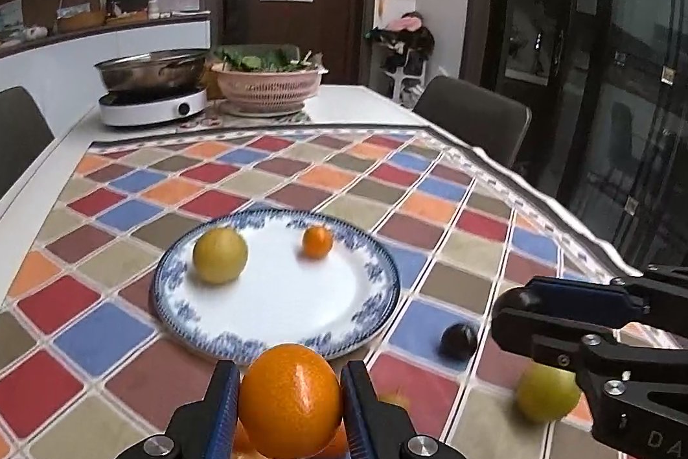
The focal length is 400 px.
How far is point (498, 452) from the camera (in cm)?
22.0
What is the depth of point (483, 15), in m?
1.513
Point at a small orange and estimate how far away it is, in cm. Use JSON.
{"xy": [288, 404], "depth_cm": 10.4}
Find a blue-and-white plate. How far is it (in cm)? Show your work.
Location: (332, 305)
Edge pixels: (151, 294), (398, 275)
Size in pixels = √((398 − 151)² + (294 − 275)²) = 248 px
Physical size ≈ 21.7 cm
Depth = focal length × physical size ÷ size in pixels = 400 × 21.7 ÷ 248 = 35.0 cm
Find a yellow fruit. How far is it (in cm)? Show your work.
Location: (220, 253)
Edge pixels: (220, 227), (220, 284)
Size in pixels = 284 − 227 = 57 px
Physical size ≈ 4.9 cm
Depth = focal length × physical size ÷ size in pixels = 400 × 4.9 ÷ 57 = 34.4 cm
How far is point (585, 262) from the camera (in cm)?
41.0
